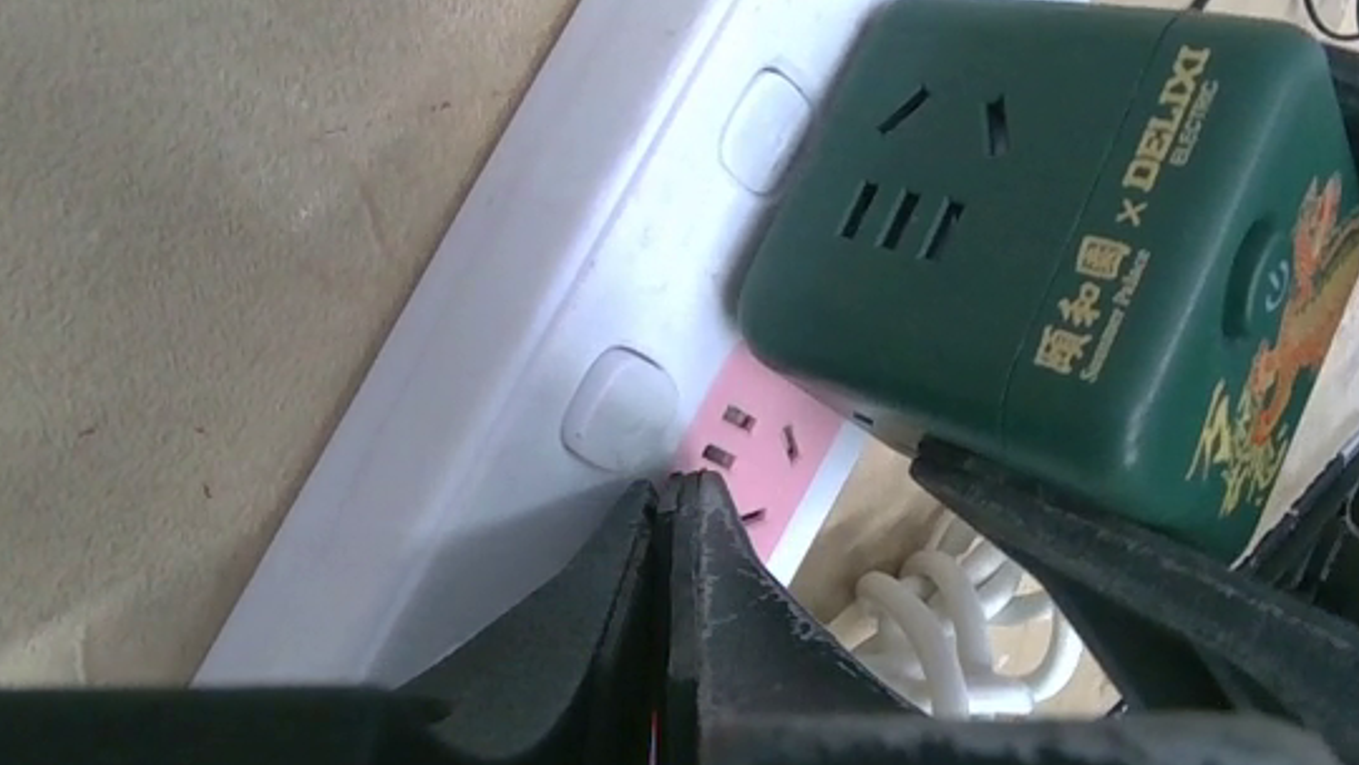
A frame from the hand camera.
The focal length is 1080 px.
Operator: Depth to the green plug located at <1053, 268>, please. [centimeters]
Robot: About 11.7 cm.
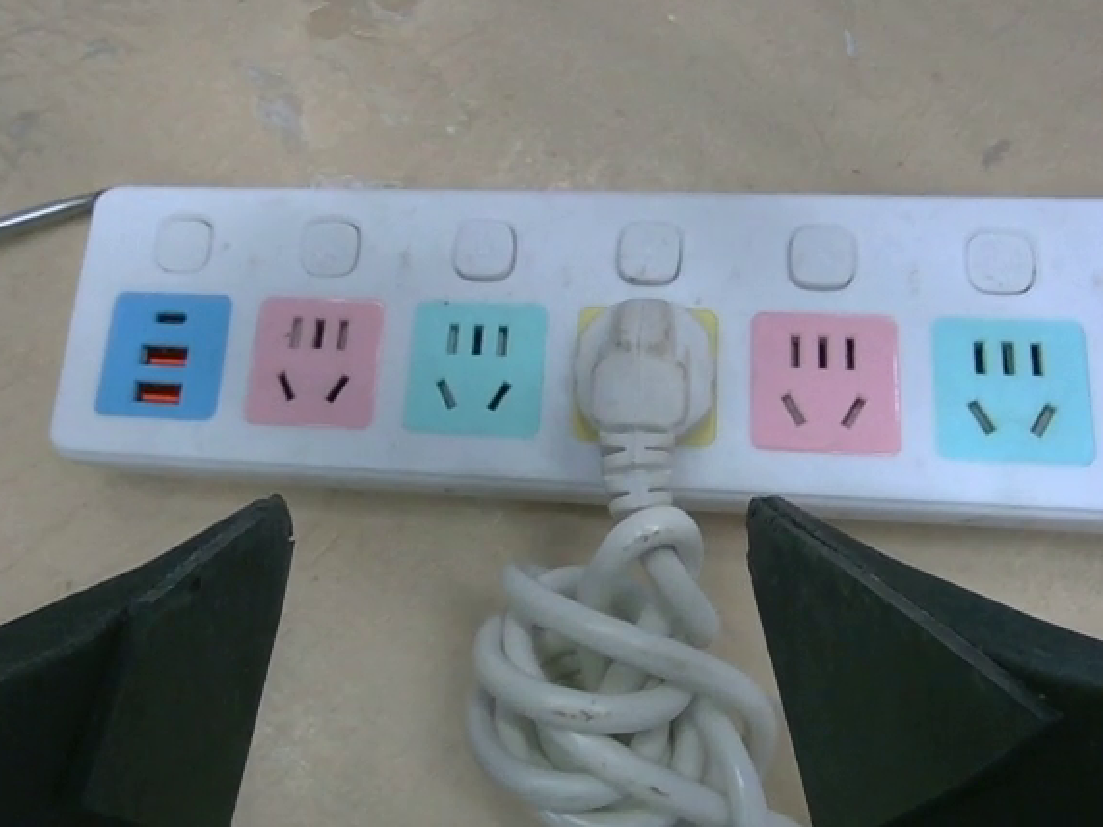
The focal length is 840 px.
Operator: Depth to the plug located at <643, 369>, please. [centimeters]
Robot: About 17.2 cm.
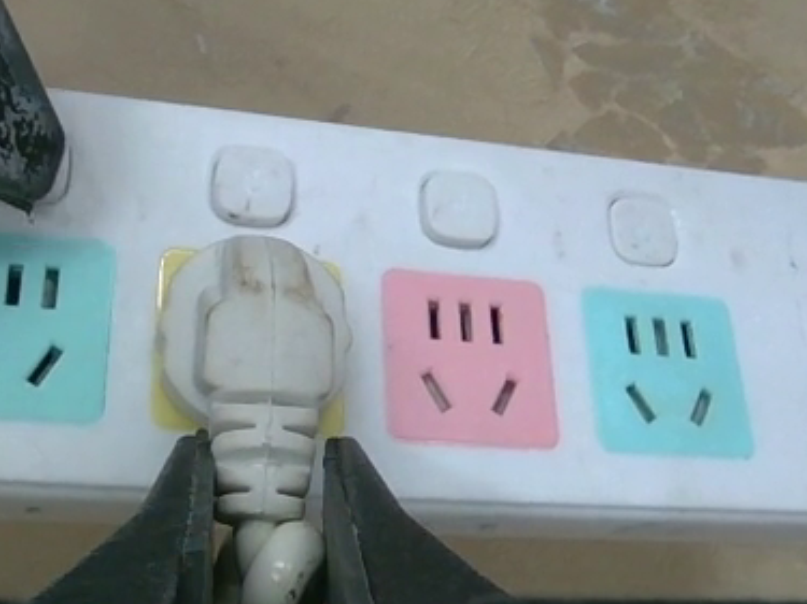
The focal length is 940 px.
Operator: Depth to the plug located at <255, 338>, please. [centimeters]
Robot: About 14.1 cm.
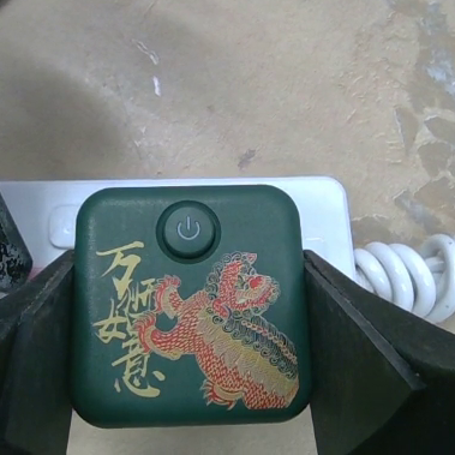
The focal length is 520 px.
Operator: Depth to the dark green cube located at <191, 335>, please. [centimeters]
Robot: About 11.8 cm.
